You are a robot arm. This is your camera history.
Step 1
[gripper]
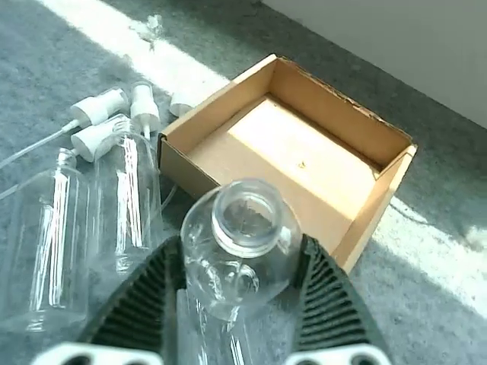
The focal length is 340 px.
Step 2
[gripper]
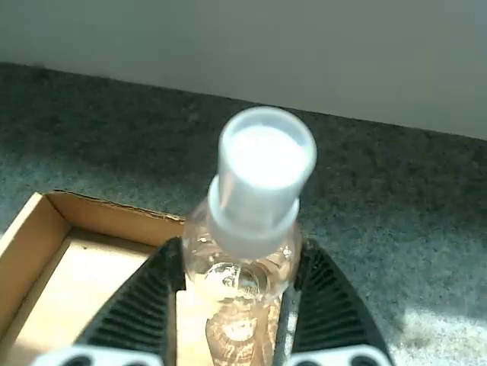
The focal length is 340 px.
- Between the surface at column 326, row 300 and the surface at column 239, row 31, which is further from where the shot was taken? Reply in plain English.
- The surface at column 239, row 31, I'd say.
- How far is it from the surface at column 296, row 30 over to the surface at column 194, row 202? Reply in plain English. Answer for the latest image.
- Estimated: 14.8cm.
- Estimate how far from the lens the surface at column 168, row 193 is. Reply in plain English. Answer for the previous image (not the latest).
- Around 24.3cm.
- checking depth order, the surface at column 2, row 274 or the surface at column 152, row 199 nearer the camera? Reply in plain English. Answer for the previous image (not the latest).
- The surface at column 2, row 274 is closer.
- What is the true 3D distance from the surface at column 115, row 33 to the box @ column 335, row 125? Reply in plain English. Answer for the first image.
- ~21.9cm
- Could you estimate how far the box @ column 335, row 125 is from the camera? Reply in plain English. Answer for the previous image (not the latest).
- I'd say 30.8cm.
